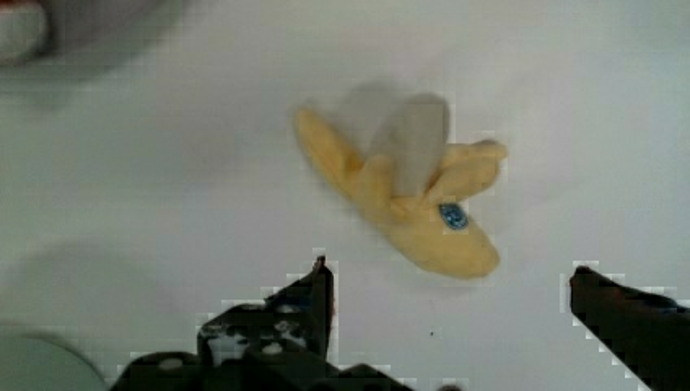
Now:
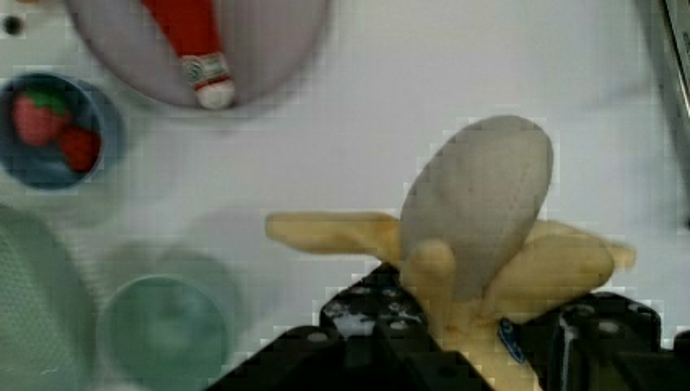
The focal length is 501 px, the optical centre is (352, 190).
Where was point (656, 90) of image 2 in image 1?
out of view
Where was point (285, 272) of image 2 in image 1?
hidden
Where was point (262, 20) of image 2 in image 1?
out of view
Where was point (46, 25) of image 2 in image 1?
out of view
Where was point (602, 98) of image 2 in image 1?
out of view
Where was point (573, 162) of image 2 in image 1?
out of view
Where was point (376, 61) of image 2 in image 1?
out of view
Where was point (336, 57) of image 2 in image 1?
out of view
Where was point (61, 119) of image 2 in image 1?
out of view
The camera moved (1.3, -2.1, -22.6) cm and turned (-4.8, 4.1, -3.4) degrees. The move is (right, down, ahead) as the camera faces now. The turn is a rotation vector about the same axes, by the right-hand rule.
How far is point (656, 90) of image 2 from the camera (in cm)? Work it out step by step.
Same point in image 1: out of view, so can't triangulate
Estimated depth ≈ 50.9 cm
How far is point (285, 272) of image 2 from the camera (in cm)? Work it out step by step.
Same point in image 1: hidden, so can't triangulate
Estimated depth ≈ 49.3 cm
